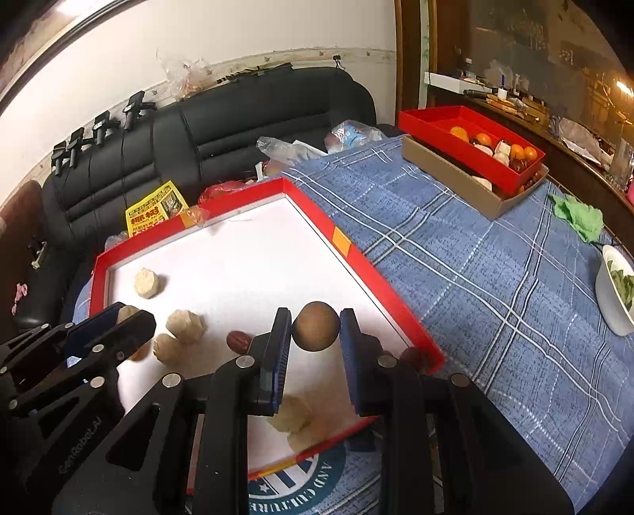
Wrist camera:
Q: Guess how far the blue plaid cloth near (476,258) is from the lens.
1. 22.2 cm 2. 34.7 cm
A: 1
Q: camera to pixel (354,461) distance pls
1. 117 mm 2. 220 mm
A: 1
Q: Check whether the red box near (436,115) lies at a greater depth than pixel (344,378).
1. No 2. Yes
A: 2
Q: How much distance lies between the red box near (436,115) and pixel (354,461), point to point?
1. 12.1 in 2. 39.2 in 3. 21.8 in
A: 3
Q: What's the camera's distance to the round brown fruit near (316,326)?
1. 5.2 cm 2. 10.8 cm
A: 2
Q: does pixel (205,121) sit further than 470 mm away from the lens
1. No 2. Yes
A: 2
